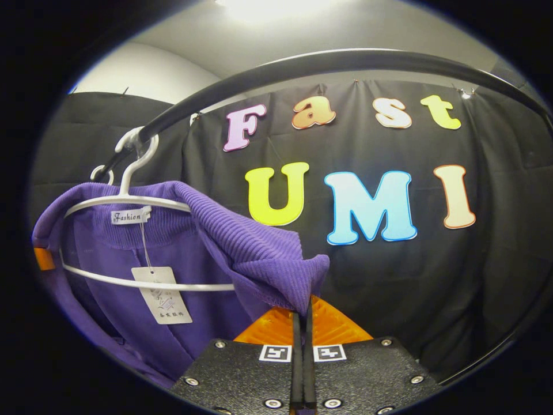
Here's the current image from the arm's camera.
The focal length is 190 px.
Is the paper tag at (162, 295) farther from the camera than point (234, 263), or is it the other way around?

the paper tag at (162, 295)

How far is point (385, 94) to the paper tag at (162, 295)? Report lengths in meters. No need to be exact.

roughly 1.22 meters

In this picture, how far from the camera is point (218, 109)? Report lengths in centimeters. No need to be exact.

roughly 114 centimeters

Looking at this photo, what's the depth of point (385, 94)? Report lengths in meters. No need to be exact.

roughly 0.71 meters

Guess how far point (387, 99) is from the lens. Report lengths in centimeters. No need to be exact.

roughly 70 centimeters

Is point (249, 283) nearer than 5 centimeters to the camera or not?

no

